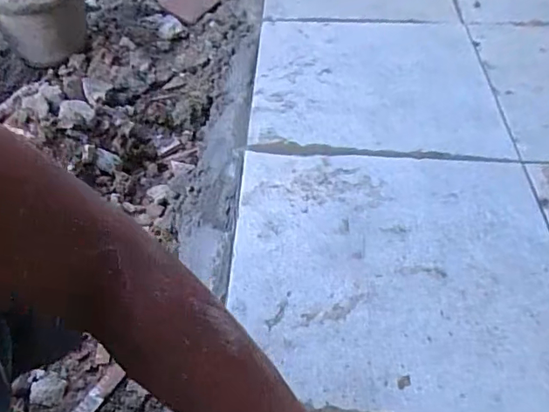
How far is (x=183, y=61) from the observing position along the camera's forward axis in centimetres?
105.6

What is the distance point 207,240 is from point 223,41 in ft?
1.94

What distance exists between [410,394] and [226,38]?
0.83 m

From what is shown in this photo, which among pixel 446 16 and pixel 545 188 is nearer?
pixel 545 188

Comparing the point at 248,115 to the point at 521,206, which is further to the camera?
the point at 248,115

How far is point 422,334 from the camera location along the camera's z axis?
564 mm

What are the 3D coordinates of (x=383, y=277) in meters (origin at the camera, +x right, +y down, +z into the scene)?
(0.130, 0.087, 0.616)

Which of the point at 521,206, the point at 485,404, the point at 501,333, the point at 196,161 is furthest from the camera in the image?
the point at 196,161

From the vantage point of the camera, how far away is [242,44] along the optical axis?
1.03m

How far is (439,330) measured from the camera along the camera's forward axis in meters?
0.57

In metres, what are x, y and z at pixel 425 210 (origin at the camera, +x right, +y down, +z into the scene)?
(0.201, 0.007, 0.695)

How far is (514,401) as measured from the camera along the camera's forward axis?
52.4 cm

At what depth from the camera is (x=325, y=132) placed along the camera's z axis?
0.81m

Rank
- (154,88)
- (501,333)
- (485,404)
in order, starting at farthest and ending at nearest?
(154,88)
(501,333)
(485,404)

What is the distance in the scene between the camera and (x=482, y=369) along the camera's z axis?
1.785 ft

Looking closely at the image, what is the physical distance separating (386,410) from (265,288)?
18.2 centimetres

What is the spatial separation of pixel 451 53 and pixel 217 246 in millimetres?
624

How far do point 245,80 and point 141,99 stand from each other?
0.694ft

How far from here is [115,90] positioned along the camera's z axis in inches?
35.75

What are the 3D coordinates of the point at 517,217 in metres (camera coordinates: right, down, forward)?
(0.316, 0.016, 0.696)

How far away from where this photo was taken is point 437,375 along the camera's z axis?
0.53 meters

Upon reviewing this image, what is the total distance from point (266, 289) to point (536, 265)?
0.33m

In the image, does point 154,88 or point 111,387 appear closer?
point 111,387
